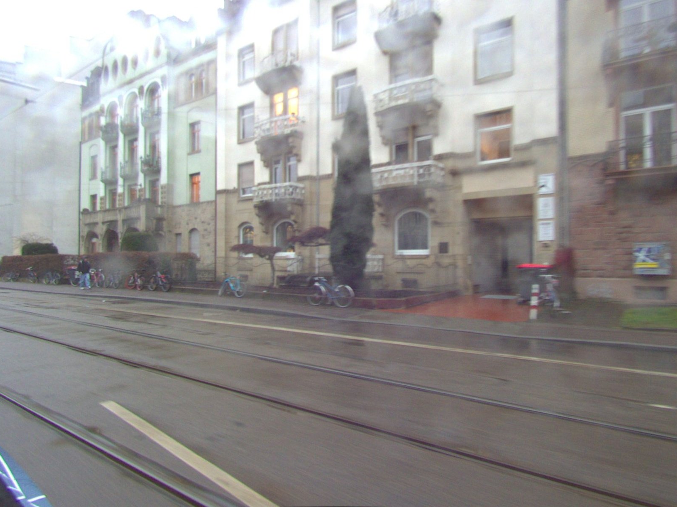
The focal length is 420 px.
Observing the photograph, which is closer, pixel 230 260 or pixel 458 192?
pixel 458 192

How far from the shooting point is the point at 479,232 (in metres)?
18.7

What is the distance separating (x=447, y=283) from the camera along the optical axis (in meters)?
17.5

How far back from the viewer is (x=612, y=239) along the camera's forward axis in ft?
47.5

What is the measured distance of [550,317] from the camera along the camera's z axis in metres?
11.1

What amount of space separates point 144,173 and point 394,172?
20161 mm

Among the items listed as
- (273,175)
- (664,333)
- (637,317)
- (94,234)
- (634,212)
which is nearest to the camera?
(664,333)

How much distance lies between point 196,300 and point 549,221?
538 inches

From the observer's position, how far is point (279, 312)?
42.8ft

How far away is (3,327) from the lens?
32.7ft

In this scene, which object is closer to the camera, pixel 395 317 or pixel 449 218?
pixel 395 317

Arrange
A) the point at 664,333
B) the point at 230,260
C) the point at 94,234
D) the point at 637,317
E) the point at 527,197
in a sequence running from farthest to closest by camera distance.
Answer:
the point at 94,234, the point at 230,260, the point at 527,197, the point at 637,317, the point at 664,333

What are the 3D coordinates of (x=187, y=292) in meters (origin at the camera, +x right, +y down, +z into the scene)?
(-6.69, 1.67, 18.66)

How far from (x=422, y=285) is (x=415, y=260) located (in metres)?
1.11

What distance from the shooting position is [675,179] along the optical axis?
1352 centimetres

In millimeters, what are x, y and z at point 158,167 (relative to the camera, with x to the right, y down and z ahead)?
(-12800, -5944, 30009)

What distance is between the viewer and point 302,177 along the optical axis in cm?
2244

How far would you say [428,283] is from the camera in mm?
17994

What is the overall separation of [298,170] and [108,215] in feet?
50.1

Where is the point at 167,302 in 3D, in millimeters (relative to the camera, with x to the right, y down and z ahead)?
(-6440, 1798, 15889)

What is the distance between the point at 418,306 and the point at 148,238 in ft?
58.0

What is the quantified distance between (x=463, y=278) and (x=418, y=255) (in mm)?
2297

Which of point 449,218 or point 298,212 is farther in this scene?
point 298,212
